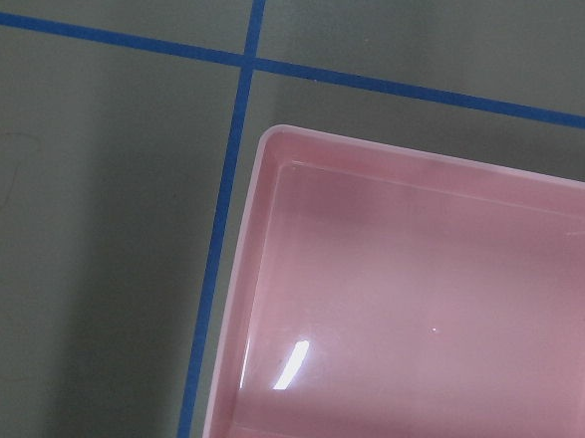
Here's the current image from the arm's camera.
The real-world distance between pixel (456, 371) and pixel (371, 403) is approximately 8 cm.
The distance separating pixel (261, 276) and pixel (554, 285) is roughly 24 cm.
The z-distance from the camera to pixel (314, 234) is 38 cm.
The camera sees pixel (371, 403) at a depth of 38 cm.
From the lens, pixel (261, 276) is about 38 cm away.
